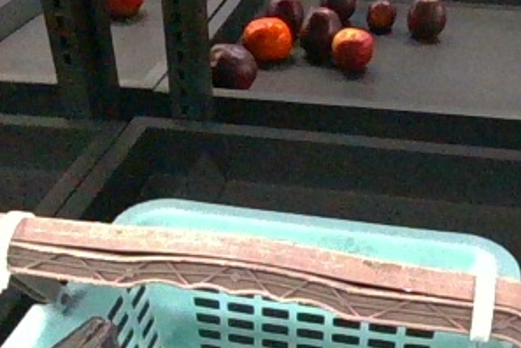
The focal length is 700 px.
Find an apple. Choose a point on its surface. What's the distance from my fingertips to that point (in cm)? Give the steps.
Where the fingertips would meet: at (398, 338), depth ≈ 10.2 cm
Apple: at (355, 46), depth ≈ 121.0 cm
Forward = object depth - fingertip depth = 121.0 - 10.2 = 110.8 cm
Right of the fingertips ≈ 2.3 cm
Down from the fingertips ≈ -27.0 cm
Distance = √(forward² + right² + down²) = √(110.8² + 2.3² + (-27.0)²) = 114.1 cm
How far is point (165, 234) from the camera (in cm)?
29.5
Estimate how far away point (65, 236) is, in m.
0.30
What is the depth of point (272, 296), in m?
0.28
